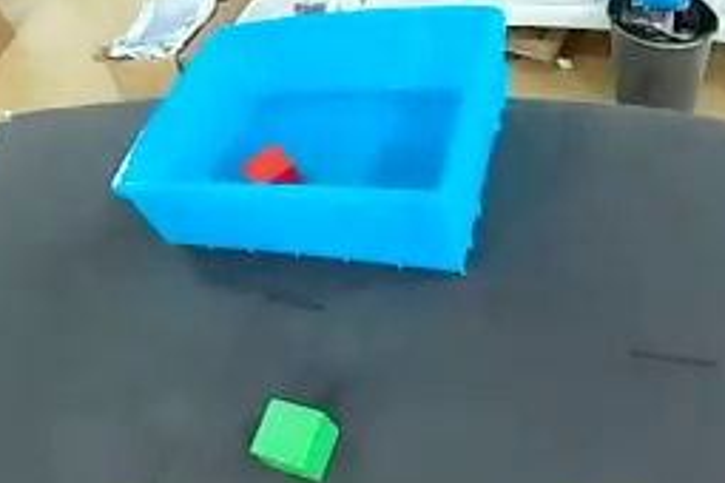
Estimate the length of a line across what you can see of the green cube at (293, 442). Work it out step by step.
Real span ≈ 3.6 cm
Edge pixels: (283, 474), (306, 404)
Apparent span = √((306 − 283)² + (474 − 404)²) = 74 px
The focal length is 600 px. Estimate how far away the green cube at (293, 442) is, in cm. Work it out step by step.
Depth = focal length × real span ÷ apparent span = 600 × 3.6 ÷ 74 = 29.2 cm
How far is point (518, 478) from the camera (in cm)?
27.4
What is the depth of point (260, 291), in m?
0.37
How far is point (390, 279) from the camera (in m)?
0.35
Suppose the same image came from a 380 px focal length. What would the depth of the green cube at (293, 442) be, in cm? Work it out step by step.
Depth = focal length × real span ÷ apparent span = 380 × 3.6 ÷ 74 = 18.5 cm
